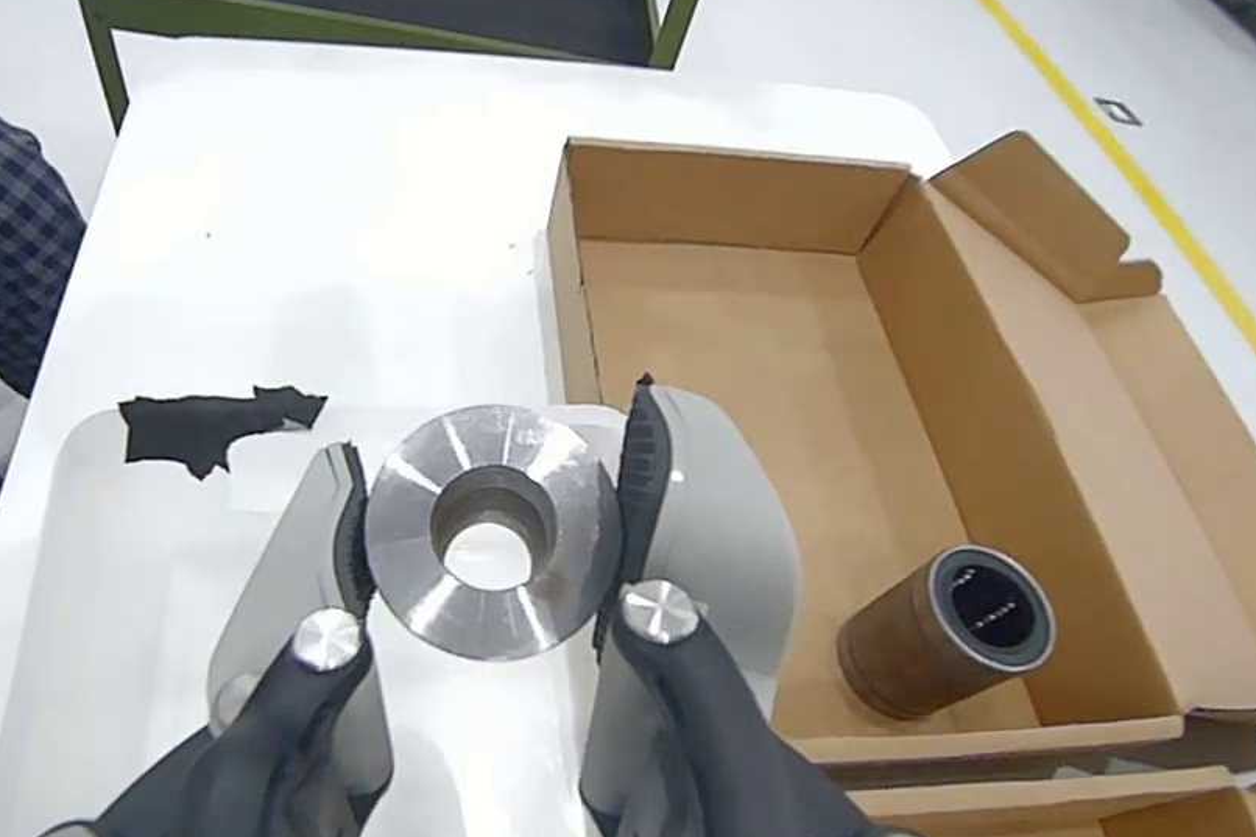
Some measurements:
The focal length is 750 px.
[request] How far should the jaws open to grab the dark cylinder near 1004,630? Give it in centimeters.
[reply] ~5.1 centimeters
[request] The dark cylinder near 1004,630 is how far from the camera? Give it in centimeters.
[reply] ~28.0 centimeters
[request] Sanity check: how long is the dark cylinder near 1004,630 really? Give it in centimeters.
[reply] ~8.5 centimeters
